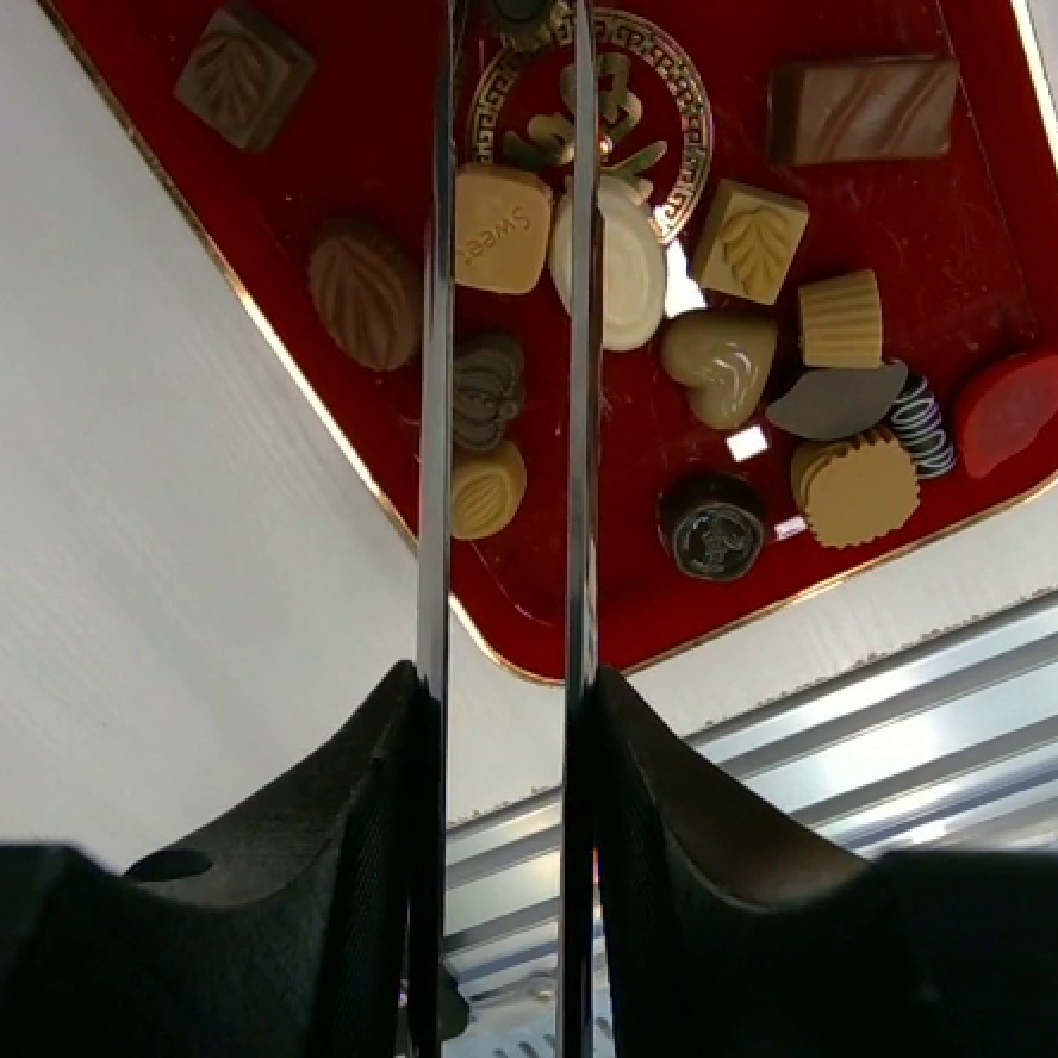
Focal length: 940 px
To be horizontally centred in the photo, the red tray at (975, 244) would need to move left.
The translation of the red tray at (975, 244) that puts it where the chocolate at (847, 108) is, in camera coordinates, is 1.5 inches to the left, 0.8 inches up and 1.0 inches back.
